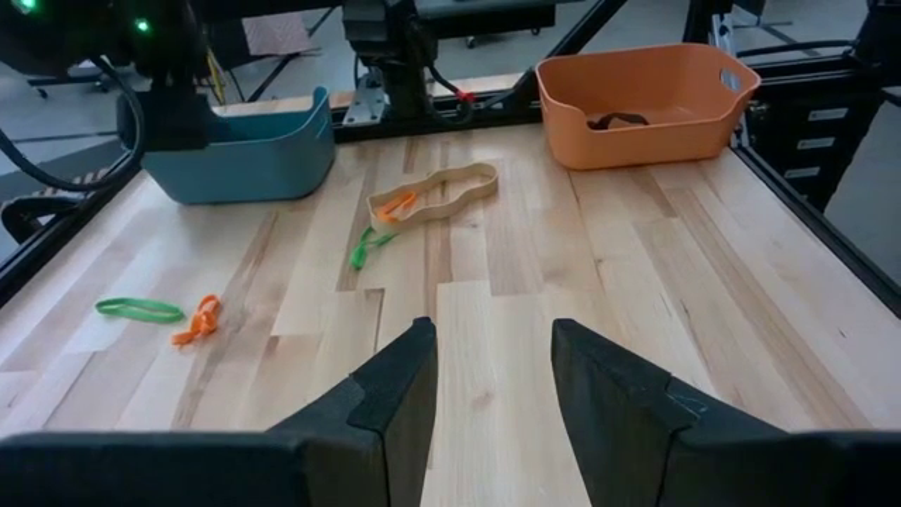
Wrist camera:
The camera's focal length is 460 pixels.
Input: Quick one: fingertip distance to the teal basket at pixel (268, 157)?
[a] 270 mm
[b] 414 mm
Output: b
